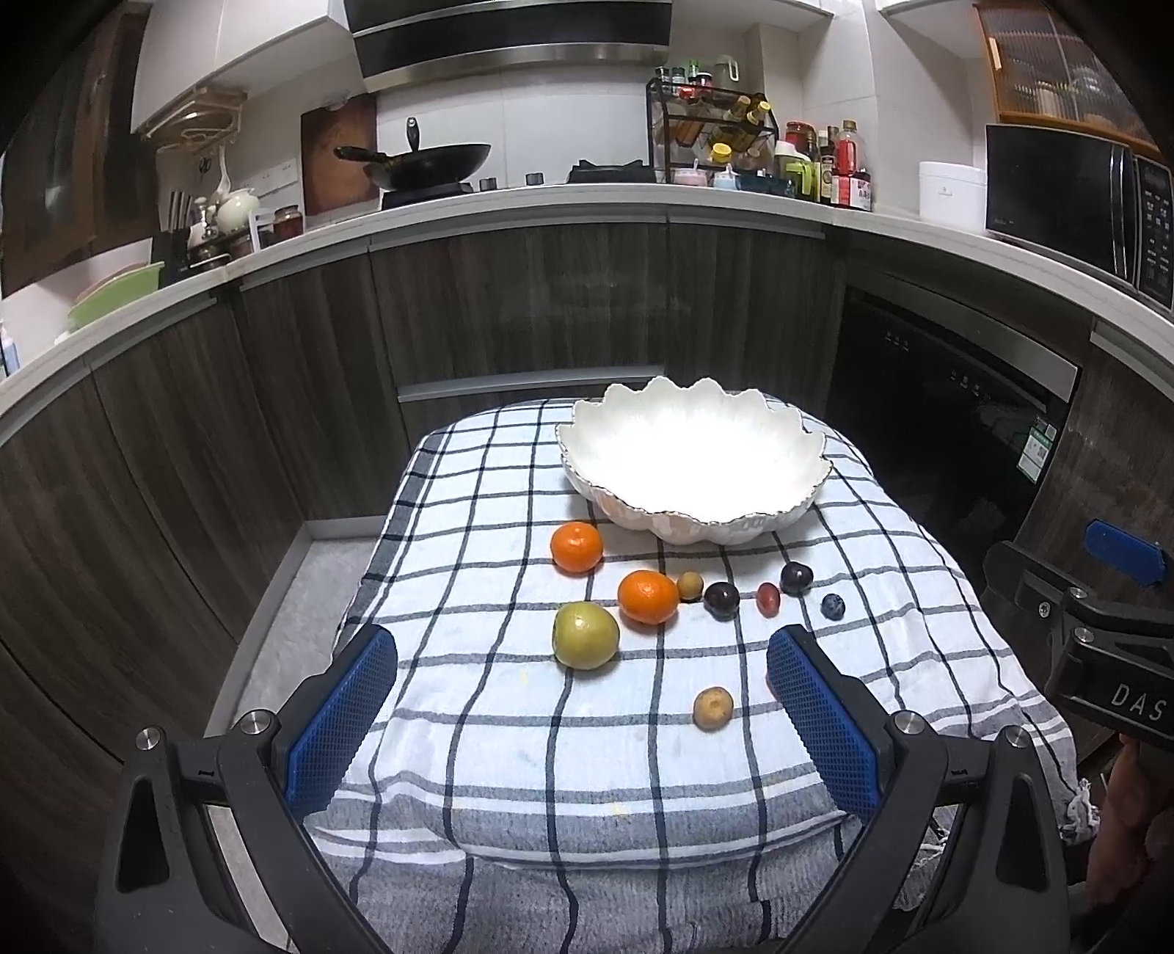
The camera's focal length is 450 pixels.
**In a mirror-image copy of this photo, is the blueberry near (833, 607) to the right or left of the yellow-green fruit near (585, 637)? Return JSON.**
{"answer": "left"}

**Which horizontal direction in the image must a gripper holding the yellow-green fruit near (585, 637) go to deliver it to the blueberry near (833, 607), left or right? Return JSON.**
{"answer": "right"}

